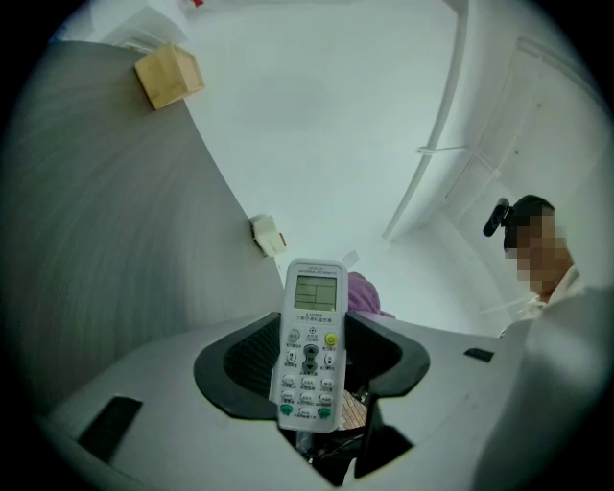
[INFO] remote control position in the image: (310, 330)
[INFO] viewer distance to pixel (419, 171): 39 in.
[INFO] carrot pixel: Carrot not found.
